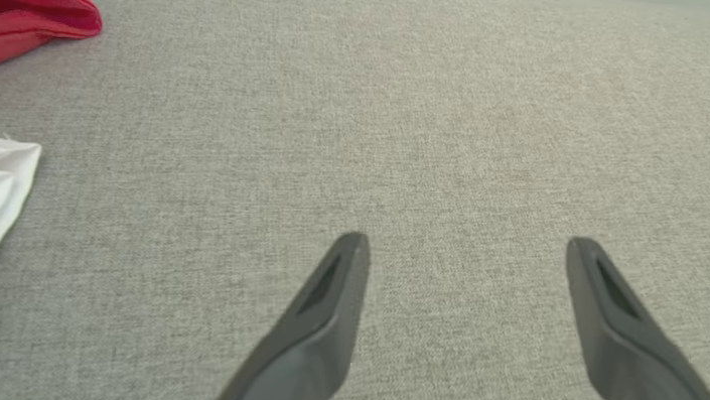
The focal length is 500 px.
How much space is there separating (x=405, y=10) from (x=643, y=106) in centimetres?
15.2

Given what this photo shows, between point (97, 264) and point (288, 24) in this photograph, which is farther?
point (288, 24)

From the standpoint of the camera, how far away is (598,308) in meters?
0.07

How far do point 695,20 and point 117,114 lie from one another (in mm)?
414

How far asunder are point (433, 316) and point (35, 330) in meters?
0.12

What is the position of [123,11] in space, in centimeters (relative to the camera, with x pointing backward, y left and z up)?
(-27.6, 11.5, 9.5)

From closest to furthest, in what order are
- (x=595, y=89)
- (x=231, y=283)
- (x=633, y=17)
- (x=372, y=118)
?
(x=231, y=283), (x=372, y=118), (x=595, y=89), (x=633, y=17)

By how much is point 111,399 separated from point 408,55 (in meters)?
0.20

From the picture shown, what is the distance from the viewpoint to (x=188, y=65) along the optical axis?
0.24 metres

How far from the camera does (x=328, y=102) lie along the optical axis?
234mm

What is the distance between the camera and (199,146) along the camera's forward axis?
209mm

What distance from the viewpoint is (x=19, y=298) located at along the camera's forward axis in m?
0.16

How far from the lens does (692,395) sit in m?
0.06

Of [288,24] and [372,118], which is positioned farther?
[288,24]

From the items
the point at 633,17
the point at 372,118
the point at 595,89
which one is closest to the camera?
the point at 372,118

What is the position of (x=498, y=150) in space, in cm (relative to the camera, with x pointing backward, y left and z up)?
(-22.0, -6.5, 2.3)

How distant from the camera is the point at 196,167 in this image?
0.20m

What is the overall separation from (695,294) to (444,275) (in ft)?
0.34

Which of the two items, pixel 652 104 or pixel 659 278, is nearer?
pixel 659 278

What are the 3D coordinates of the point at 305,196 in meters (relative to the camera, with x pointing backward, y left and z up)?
(-0.195, 0.018, 0.001)

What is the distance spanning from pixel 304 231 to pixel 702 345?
0.15 m

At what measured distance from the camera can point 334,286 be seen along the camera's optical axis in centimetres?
8.7

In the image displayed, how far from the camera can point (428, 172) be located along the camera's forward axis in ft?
0.68
